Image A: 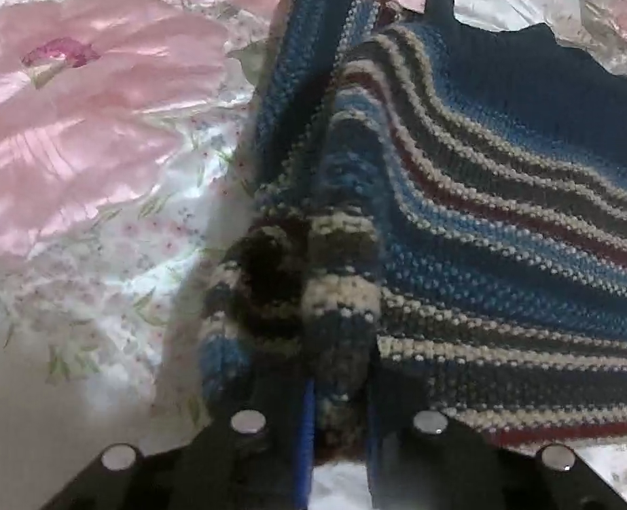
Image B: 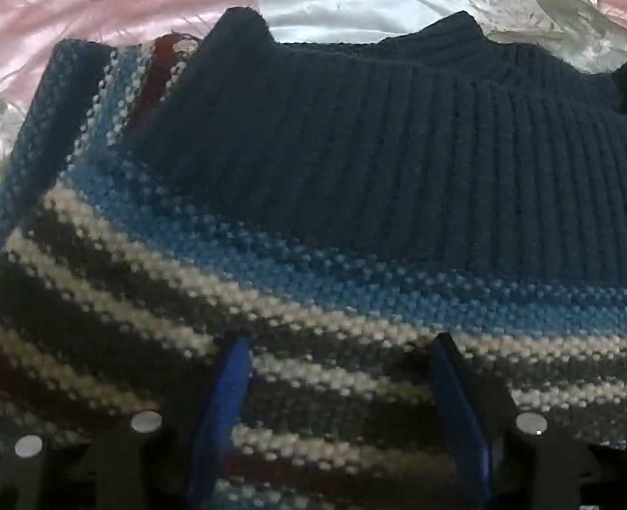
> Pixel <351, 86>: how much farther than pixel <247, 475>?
Estimated 4.8 cm.
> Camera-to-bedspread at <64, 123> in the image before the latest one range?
Around 18.2 cm.
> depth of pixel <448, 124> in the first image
Pixel <448, 124> in the first image sits about 20.6 cm away.
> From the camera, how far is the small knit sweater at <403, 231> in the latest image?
Its depth is about 13.3 cm.
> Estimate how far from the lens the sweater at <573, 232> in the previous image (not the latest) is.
Estimated at 19.4 cm.
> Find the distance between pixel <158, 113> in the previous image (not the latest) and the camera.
I'd estimate 19.3 cm.
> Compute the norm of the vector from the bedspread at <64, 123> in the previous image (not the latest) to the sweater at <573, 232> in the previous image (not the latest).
It's about 27.7 cm.
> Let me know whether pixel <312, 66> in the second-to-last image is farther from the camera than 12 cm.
yes
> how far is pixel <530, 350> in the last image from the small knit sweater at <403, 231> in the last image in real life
Close to 5.8 cm.
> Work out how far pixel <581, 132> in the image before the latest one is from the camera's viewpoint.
22.6 cm from the camera.
